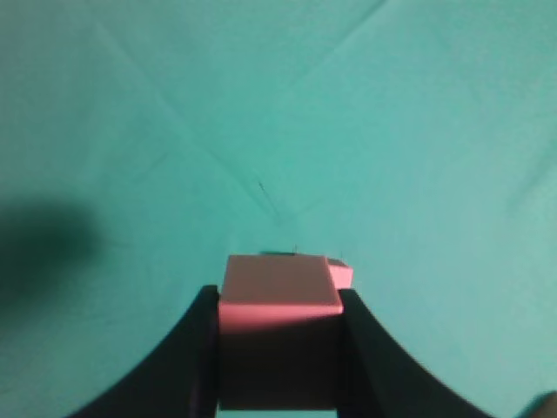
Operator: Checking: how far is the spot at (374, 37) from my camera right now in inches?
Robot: 10.6 in
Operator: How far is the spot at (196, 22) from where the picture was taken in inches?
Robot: 10.4 in
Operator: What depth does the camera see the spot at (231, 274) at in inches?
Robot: 4.5 in
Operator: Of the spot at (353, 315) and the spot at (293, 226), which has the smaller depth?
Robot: The spot at (353, 315)
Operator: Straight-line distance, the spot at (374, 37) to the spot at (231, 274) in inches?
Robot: 8.2 in
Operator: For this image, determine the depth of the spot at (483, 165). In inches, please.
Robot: 10.7 in
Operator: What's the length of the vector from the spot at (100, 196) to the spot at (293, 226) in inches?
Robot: 4.6 in
